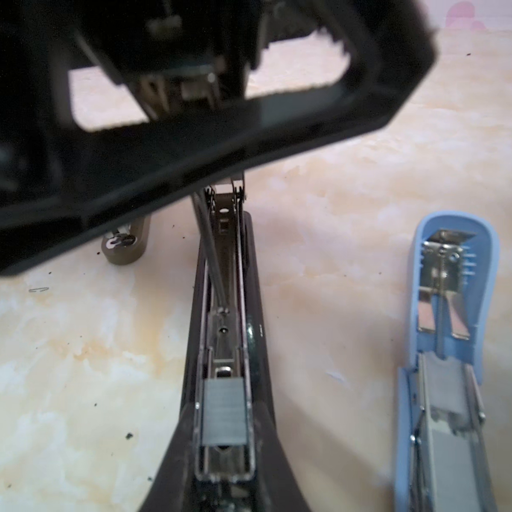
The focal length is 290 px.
The side-to-side move that centers the gripper on the light blue stapler is 69 millimeters right.
From the hand camera's perspective, the light blue stapler is offset from the gripper centerline by 6 millimeters down.
